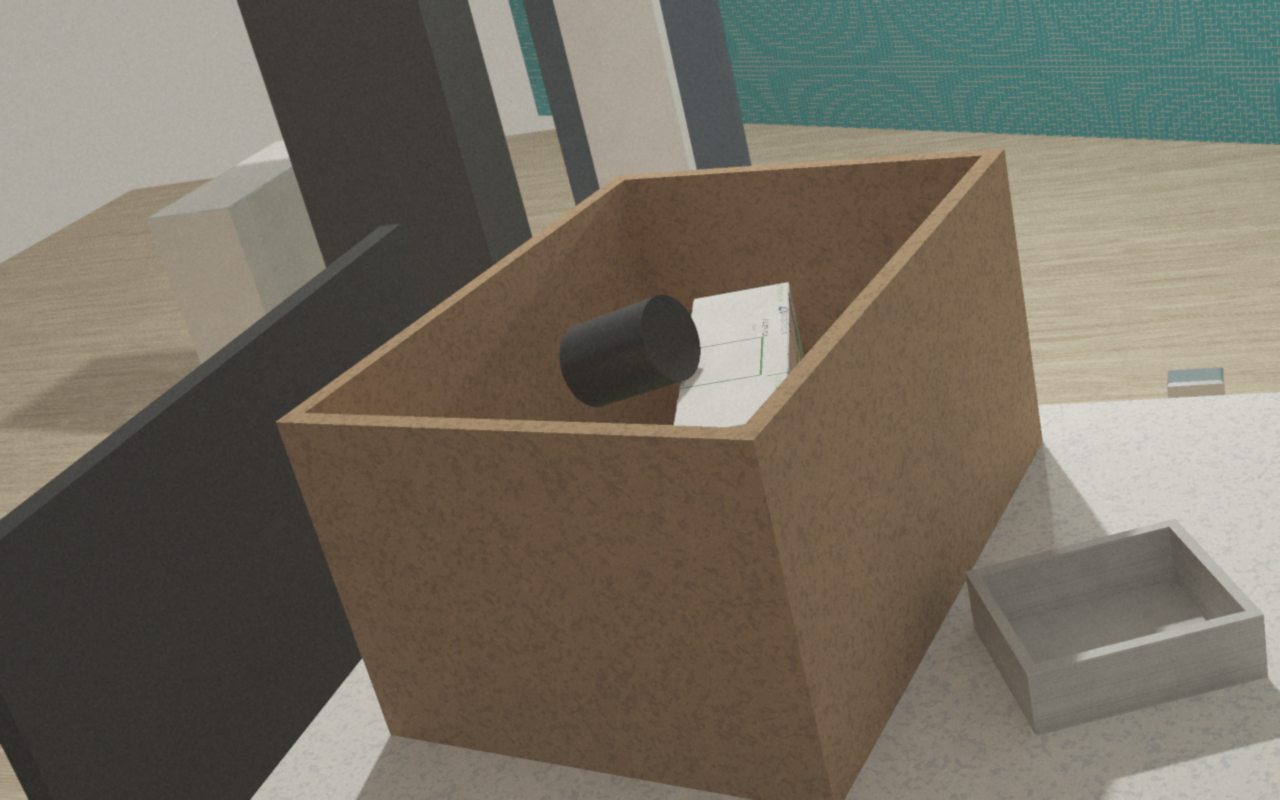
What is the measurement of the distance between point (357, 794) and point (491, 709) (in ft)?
0.317

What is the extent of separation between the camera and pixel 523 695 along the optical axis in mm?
842

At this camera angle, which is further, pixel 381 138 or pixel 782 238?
pixel 381 138

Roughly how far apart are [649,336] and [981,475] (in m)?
0.246

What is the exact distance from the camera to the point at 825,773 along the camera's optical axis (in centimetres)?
75.6

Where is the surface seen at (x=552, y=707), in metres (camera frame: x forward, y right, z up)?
(0.835, -0.049, -0.173)

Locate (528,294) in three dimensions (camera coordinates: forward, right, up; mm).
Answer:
(1018, -76, 72)

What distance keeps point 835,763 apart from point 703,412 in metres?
0.204

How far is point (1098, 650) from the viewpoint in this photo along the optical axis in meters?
0.774

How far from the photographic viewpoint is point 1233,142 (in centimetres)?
395.0

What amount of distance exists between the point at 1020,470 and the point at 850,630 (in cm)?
29.8

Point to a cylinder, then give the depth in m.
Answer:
[630, 351], 0.867 m

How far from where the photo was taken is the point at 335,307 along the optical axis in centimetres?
114.9

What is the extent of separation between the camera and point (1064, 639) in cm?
84.9

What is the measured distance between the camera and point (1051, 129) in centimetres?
435.1

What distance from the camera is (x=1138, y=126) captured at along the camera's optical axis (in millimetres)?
4137

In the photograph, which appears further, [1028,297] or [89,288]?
[89,288]

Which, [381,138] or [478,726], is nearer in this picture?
[478,726]
